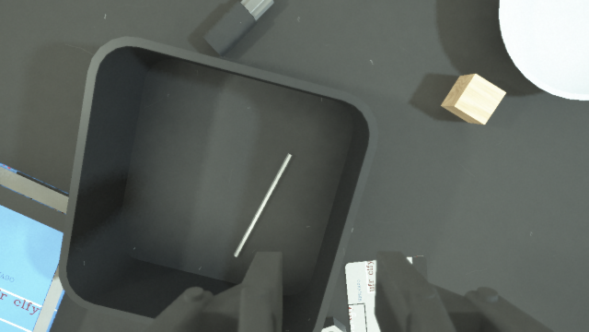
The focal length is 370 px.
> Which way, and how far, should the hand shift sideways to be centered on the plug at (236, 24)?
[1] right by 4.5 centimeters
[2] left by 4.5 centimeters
[2]
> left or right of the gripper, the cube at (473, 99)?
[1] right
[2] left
[1]
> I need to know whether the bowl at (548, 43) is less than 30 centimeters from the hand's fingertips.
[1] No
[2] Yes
[2]
